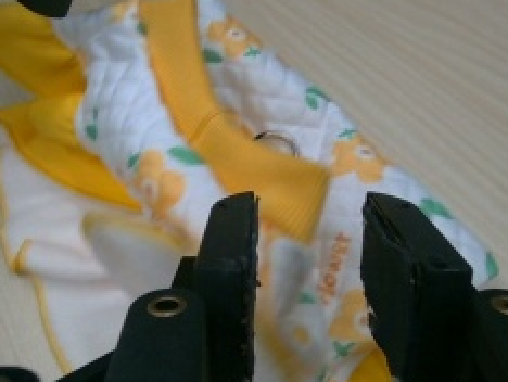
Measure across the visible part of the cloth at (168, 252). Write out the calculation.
Physical span ≈ 16.0 cm
Edge pixels: (65, 369), (316, 87)
Apparent span = √((316 - 65)² + (369 - 87)²) = 378 px
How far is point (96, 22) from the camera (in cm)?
18.7
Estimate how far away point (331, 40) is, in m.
0.28
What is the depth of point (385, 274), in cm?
8.7
